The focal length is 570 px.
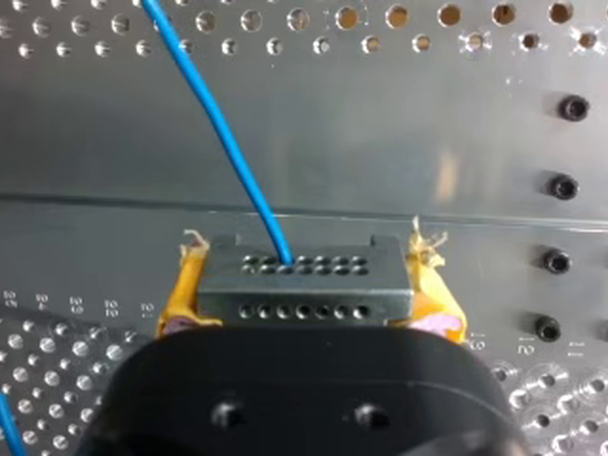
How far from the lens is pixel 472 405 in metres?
0.075

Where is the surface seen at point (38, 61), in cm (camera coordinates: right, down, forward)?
(-12.2, -7.7, 26.4)

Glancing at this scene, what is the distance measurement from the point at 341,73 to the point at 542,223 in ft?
0.334

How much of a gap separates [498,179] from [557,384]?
9.4cm

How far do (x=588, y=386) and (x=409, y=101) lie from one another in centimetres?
14.3

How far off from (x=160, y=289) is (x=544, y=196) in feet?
0.590

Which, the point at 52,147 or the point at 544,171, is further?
the point at 52,147

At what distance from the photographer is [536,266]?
0.236 metres

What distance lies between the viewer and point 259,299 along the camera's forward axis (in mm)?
118

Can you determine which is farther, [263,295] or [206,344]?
[263,295]

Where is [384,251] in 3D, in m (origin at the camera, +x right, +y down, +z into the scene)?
(0.019, 0.006, 0.132)

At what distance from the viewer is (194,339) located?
0.086m

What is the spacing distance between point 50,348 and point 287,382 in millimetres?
268

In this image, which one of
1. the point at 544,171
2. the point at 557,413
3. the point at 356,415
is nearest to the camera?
the point at 356,415

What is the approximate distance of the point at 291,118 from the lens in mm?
244

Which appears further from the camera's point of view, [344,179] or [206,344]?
[344,179]

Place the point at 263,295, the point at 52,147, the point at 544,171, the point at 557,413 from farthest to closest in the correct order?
the point at 52,147
the point at 557,413
the point at 544,171
the point at 263,295

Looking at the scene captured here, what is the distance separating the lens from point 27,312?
30.3cm

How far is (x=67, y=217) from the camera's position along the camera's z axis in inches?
11.11

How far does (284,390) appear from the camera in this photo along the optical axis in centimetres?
7.7

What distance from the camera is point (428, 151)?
0.768 feet

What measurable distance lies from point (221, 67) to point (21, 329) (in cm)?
18.1

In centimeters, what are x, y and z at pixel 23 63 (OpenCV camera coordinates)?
(-13.0, -7.6, 26.6)
